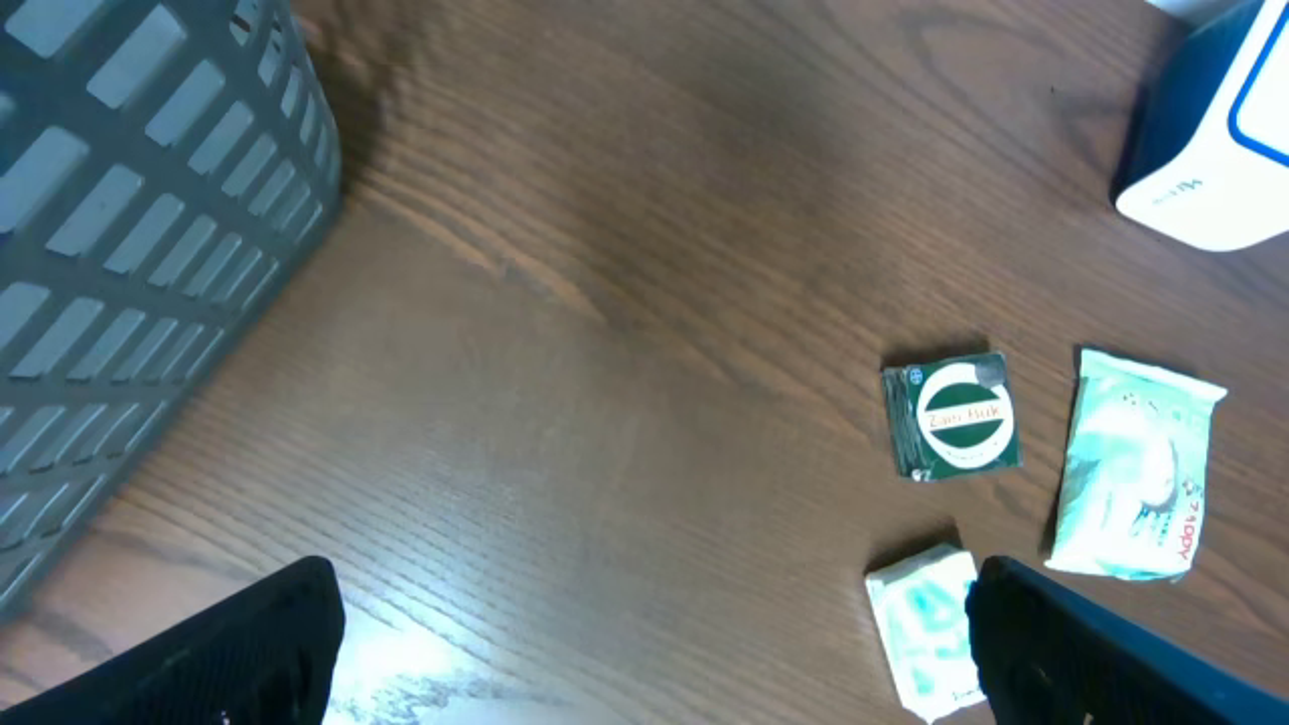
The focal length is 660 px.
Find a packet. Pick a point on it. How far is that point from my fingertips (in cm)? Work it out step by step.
Where the fingertips would meet: pixel (643, 596), depth ≈ 9.5 cm
Packet: pixel (1130, 514), depth ≈ 35.2 cm
Ahead = object depth - fingertip depth = 35.2 - 9.5 = 25.7 cm
Right of the fingertips ≈ 26.3 cm
Down from the fingertips ≈ 4.8 cm
Straight-line distance = sqrt(ahead^2 + right^2 + down^2) = sqrt(25.7^2 + 26.3^2 + 4.8^2) = 37.1 cm
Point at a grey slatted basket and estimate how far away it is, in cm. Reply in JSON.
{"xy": [172, 150], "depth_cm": 17.5}
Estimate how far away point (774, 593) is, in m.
0.35
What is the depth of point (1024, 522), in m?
0.37
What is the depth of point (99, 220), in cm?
16.6
